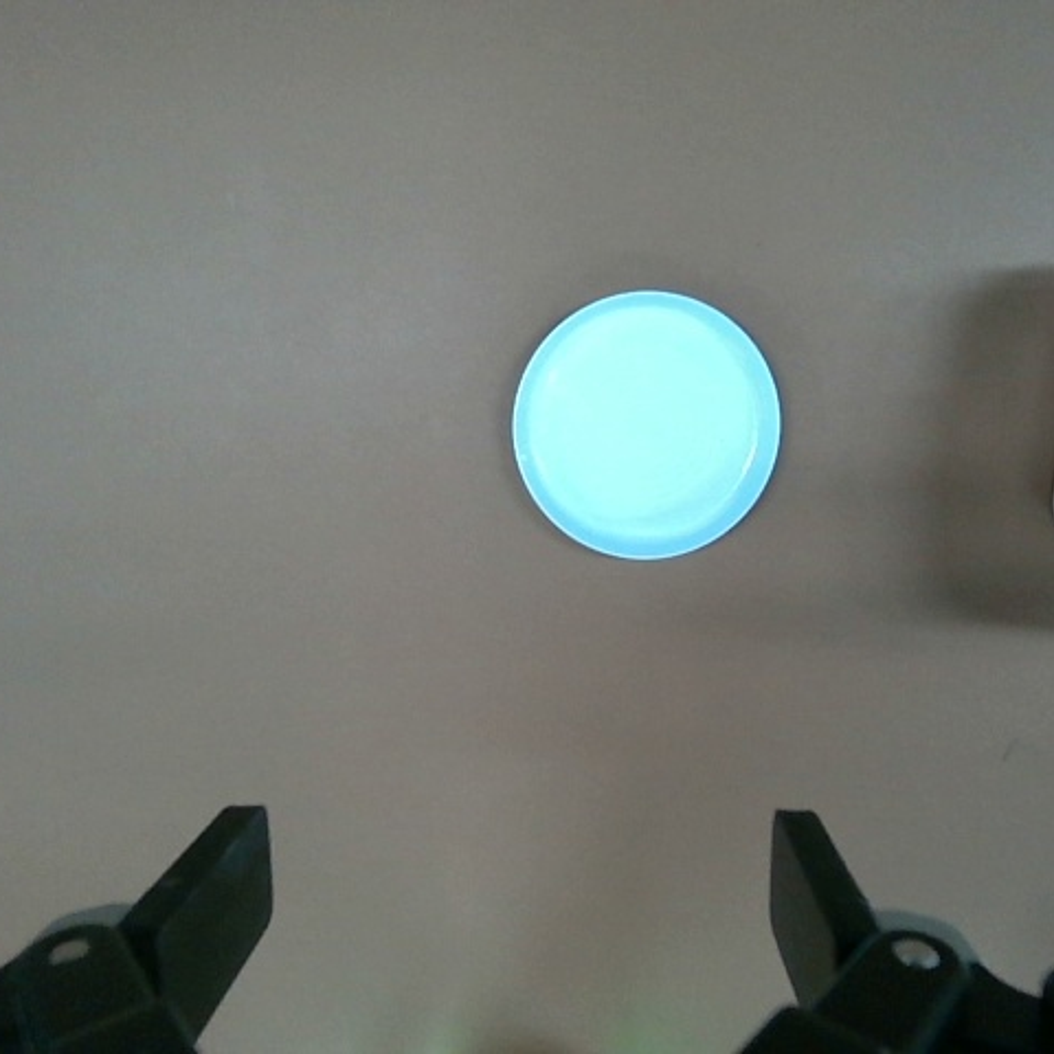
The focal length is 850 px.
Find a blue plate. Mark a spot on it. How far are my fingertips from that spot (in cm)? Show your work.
Where the fingertips would meet: at (519, 858), depth: about 16.4 cm
Blue plate: at (648, 424), depth: about 60.2 cm
Forward = object depth - fingertip depth = 60.2 - 16.4 = 43.8 cm
Right of the fingertips: about 6.4 cm
Down from the fingertips: about -14.1 cm
Total distance = sqrt(forward^2 + right^2 + down^2) = sqrt(43.8^2 + 6.4^2 + (-14.1)^2) = 46.5 cm
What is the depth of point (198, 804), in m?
0.670
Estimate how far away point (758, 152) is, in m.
0.577
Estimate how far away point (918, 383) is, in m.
0.600
